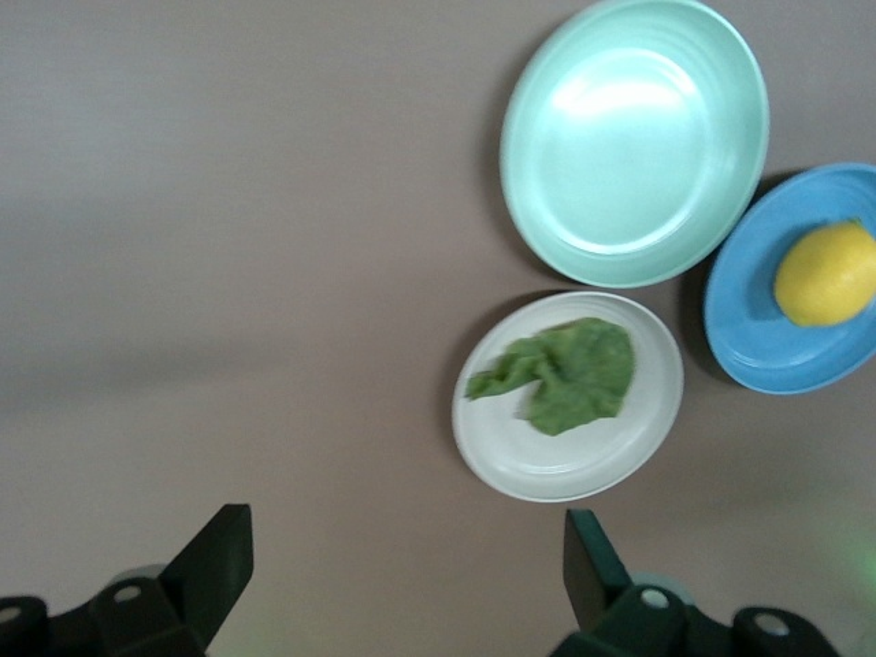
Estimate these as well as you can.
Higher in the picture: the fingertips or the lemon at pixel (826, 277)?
the lemon at pixel (826, 277)

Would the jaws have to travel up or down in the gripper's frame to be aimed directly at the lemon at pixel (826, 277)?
up

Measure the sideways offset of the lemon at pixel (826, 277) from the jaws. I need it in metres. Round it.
right by 0.31 m

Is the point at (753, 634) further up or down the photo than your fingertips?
down

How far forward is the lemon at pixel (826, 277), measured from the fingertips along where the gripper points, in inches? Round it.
10 in

